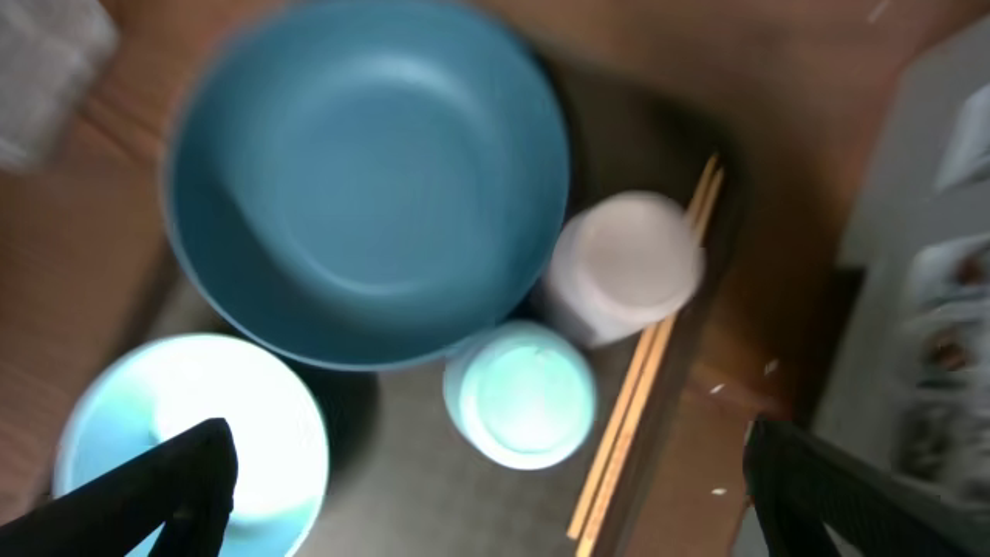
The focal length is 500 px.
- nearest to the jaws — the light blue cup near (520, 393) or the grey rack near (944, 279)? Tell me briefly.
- Nearer: the light blue cup
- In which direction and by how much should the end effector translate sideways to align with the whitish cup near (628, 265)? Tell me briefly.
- About 60 mm to the right.
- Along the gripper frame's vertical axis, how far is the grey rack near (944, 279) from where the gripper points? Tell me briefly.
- It's 32 mm down in the gripper's frame.
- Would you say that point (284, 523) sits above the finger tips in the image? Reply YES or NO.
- NO.
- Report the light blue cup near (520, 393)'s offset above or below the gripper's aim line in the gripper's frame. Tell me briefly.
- Move 60 mm down.
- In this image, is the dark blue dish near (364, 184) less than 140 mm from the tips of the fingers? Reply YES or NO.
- NO.
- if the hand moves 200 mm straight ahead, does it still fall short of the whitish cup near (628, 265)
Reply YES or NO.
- NO.
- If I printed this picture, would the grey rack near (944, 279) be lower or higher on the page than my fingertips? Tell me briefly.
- The grey rack near (944, 279) is higher in the picture.
